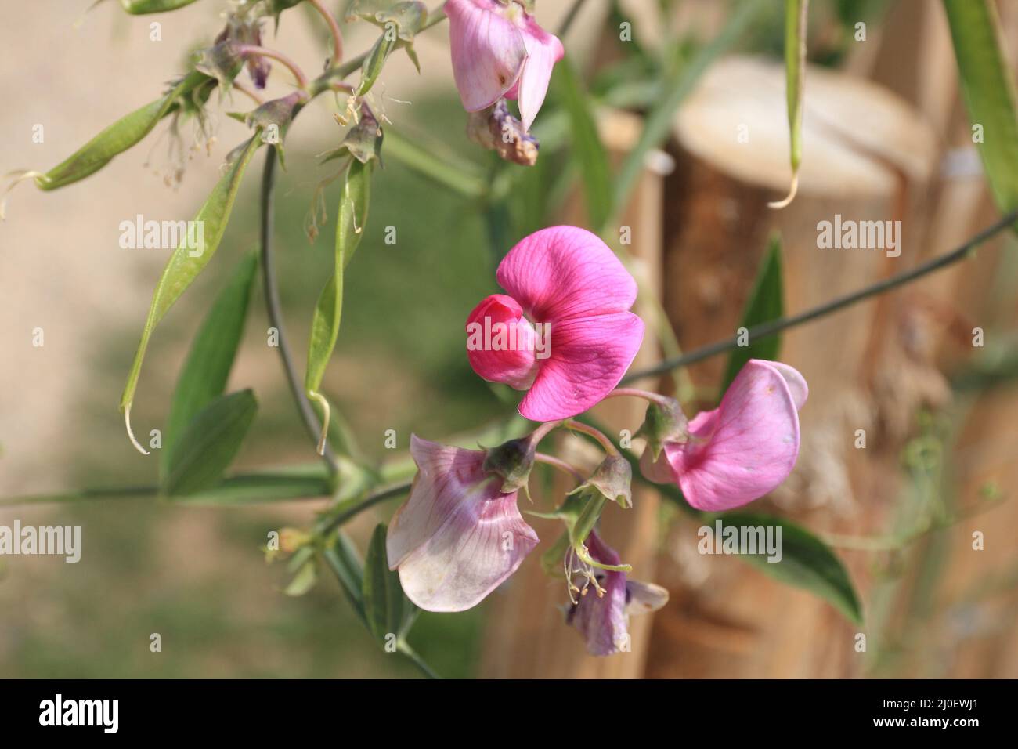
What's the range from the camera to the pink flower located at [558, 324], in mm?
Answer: Its depth is about 208 mm.
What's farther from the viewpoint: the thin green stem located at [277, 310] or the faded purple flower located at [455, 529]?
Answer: My answer is the thin green stem.
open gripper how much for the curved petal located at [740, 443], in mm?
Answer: Probably around 15 mm.
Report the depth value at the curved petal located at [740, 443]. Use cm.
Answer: Estimated at 20.9 cm.
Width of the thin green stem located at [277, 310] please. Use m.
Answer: Approximately 0.002 m.
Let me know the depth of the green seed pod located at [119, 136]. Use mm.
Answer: 209 mm.
